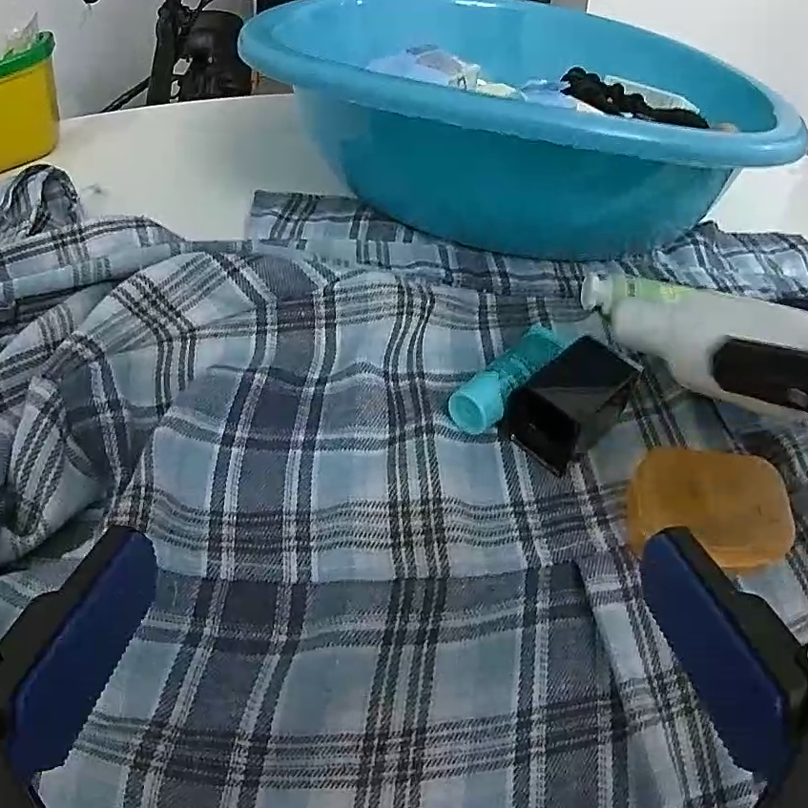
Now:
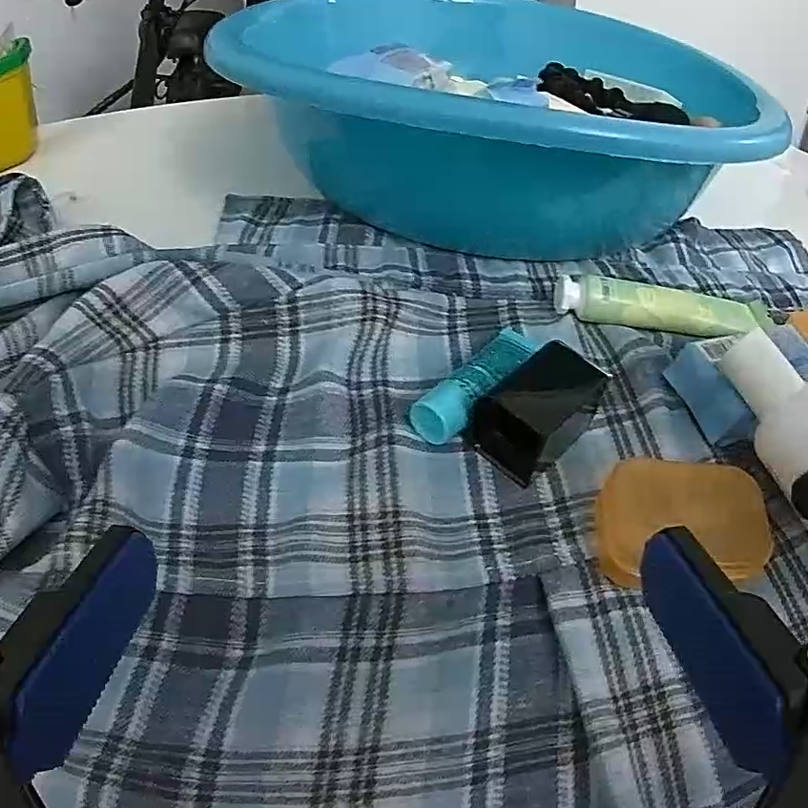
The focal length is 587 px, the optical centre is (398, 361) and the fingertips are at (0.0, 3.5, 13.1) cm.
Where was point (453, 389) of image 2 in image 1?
[490, 381]
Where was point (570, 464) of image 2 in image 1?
[602, 454]
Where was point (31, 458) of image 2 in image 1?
[70, 444]
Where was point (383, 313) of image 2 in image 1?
[419, 307]
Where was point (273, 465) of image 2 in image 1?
[313, 453]
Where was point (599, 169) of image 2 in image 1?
[625, 171]
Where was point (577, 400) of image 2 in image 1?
[607, 393]
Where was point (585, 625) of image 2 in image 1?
[620, 608]
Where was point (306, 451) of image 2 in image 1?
[346, 440]
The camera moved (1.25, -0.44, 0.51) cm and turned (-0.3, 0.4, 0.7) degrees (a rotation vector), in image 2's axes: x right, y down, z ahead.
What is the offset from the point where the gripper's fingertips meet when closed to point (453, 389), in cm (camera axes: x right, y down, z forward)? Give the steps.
In image 1: (490, 381)
Lens distortion: small
With the camera's turn undone = (490, 381) rotated by (0.3, -0.4, -0.7) degrees = (486, 377)
Disparity in x = 486 − 453 = 33 px
Pixels from centre = 486 − 398 = 88 px
Depth = (focal length × move right − pixels from centre × move ahead) / disparity = (587 × 1.25 − 88 × 0.51) / 33 = (733.75 − 44.88) / 33 = 688.87 / 33 = 20.9 cm
Right of the camera = (x − centre x) × depth / focal length = (453 − 398) × 20.9 / 587 = 2.0 cm
Down from the camera = (y − centre y) × depth / focal length = (389 − 361) × 20.9 / 587 = 1.0 cm
From the fingertips = (right, down, depth) − fingertips = (2.0, 1.0, 20.9) − (0.0, 3.5, 13.1) = (2.0, -2.5, 7.8) cm
Is that point where the fingertips would close? no
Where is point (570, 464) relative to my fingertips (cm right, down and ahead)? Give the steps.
In image 1: (602, 454)
Lens distortion: too large to triangulate
Depth by eye ≈ 20.6 cm
Right of the camera ≈ 6.3 cm
Down from the camera ≈ 3.7 cm
From the fingertips = (right, down, depth) − fingertips = (6.3, 3.7, 20.6) − (0.0, 3.5, 13.1) = (6.3, 0.2, 7.5) cm
Is that point where the fingertips would close? no
